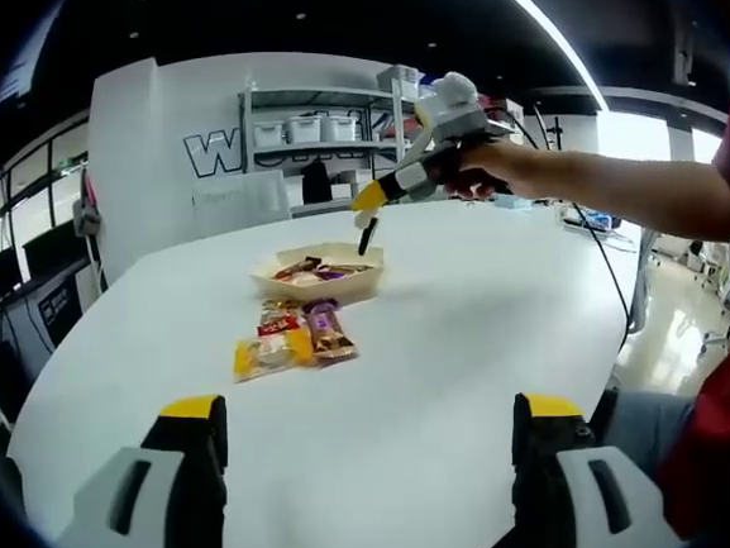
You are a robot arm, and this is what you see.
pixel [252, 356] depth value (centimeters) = 21.8
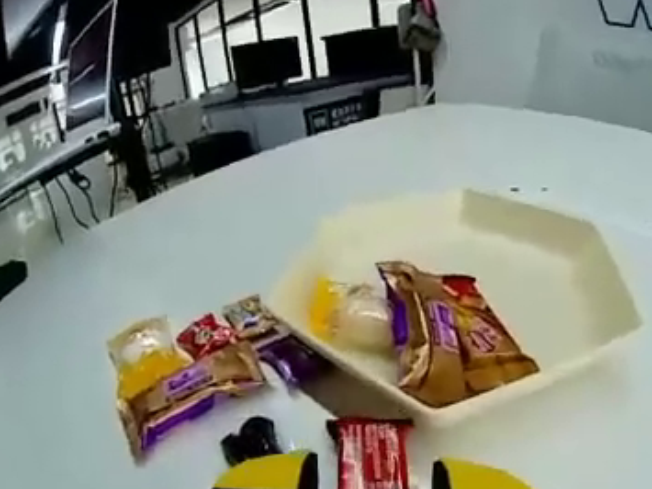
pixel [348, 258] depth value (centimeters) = 27.6
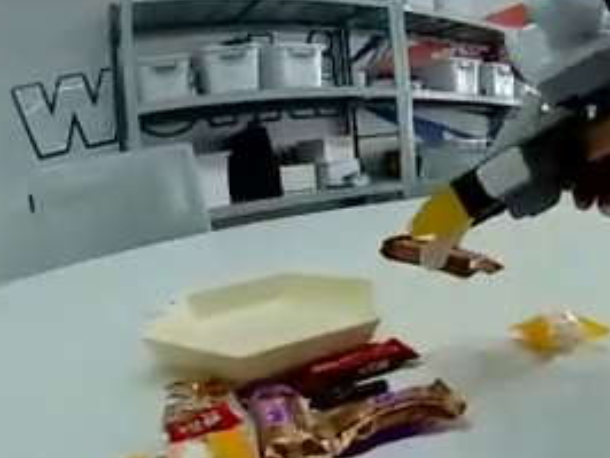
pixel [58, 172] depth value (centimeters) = 112.9
